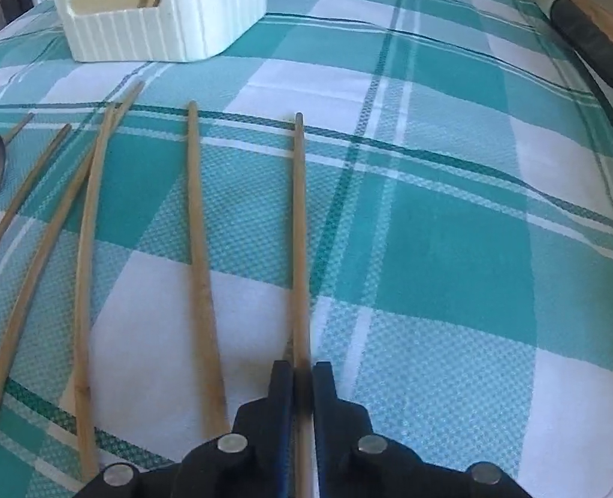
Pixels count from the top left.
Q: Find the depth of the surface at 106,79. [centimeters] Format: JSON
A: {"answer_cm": 23.2}
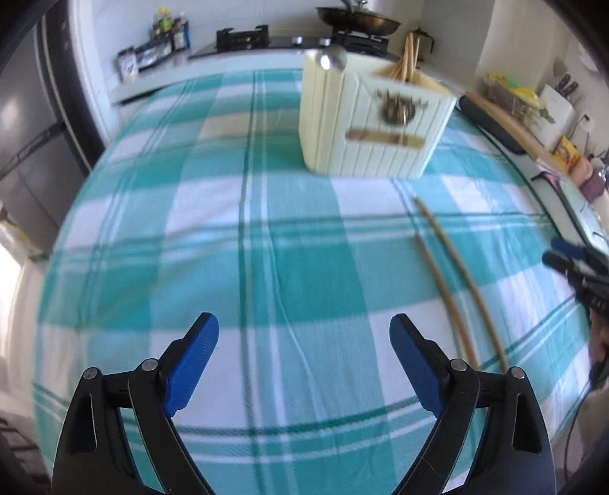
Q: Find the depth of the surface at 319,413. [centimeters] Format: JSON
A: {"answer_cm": 13.7}
